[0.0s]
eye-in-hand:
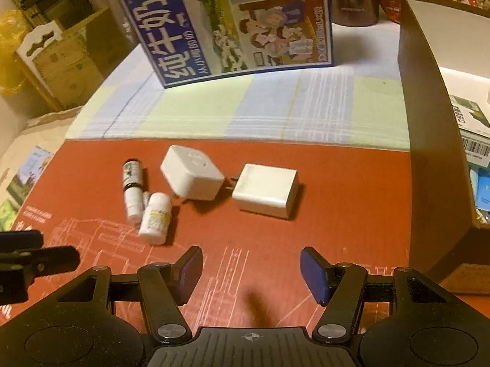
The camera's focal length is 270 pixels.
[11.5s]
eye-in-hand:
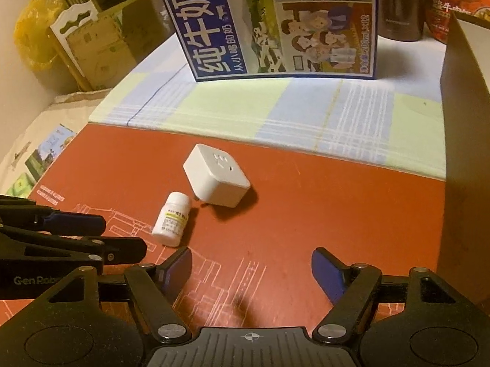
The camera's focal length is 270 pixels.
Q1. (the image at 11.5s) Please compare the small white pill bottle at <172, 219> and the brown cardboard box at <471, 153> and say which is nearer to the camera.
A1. The brown cardboard box.

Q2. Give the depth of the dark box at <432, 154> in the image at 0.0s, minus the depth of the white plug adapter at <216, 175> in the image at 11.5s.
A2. -59 mm.

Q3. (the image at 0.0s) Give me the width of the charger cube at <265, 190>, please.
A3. About 55 mm.

